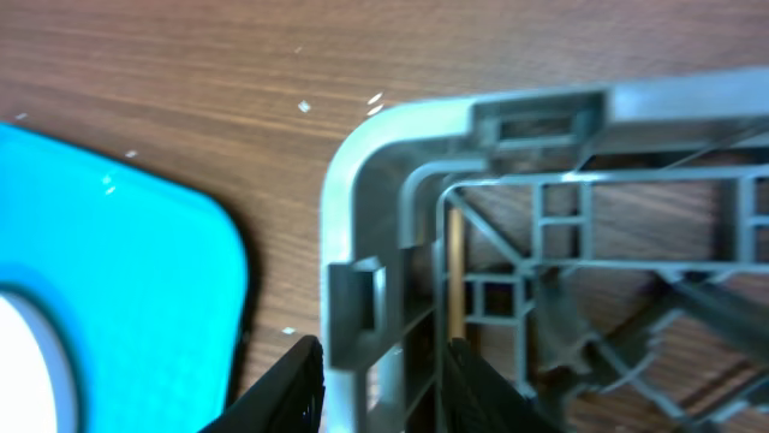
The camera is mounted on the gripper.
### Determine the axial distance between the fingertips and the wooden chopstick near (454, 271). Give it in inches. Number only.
3.5

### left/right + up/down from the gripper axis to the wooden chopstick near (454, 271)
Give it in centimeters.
right 3.5, down 3.2

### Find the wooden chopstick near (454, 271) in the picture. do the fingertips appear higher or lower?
lower

